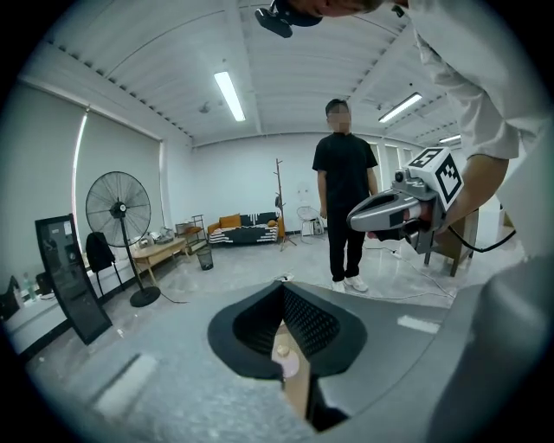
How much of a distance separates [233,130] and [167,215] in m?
2.58

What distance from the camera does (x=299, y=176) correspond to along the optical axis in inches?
124.69

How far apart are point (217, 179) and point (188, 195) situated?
86.0 centimetres

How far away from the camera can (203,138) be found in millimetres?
2915

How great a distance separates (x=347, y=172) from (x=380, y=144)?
162.64 inches

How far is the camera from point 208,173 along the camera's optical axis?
10.270 ft

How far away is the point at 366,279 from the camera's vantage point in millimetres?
1189

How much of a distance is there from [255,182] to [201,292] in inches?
104.37

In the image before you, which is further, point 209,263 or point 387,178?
point 387,178

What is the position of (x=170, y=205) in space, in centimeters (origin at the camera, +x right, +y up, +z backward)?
(-222.4, 29.5, -223.3)

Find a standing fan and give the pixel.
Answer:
(117, 212)

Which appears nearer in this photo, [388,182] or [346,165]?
[346,165]

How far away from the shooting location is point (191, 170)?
2993 millimetres

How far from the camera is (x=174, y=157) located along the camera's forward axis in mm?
2288

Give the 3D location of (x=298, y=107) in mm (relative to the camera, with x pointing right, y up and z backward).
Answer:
(421, 2381, -2252)

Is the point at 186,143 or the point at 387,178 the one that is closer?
the point at 186,143

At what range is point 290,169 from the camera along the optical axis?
3154 mm

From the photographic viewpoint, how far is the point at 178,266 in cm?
188.3
